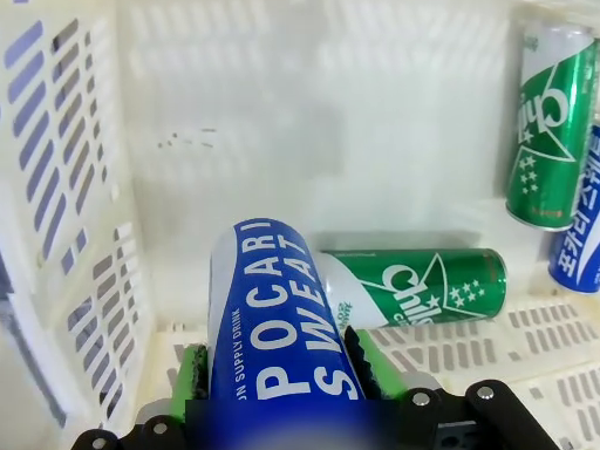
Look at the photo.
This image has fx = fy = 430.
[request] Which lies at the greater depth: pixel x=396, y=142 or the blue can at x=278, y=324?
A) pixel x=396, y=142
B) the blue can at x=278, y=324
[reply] A)
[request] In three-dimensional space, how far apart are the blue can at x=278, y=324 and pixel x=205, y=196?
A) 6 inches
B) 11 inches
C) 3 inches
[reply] A)
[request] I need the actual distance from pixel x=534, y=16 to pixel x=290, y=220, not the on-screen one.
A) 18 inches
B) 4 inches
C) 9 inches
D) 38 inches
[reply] C)
